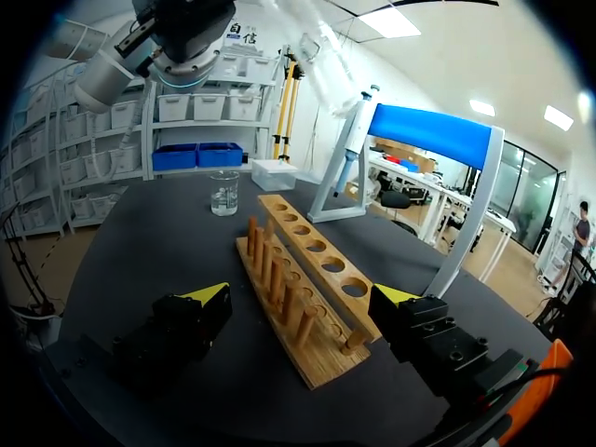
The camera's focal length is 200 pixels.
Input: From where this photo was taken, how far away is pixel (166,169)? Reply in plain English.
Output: 1374 mm, roughly.
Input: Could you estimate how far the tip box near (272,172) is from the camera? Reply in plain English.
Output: Roughly 534 mm.
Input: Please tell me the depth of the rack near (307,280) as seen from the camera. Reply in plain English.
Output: Maybe 244 mm.
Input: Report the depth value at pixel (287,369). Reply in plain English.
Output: About 143 mm.
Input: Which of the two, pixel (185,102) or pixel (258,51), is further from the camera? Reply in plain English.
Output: Pixel (258,51).
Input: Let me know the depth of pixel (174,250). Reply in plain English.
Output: Estimated at 267 mm.
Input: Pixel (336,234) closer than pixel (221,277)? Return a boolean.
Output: false
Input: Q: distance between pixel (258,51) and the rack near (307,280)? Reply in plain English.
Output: I get 2530 mm.
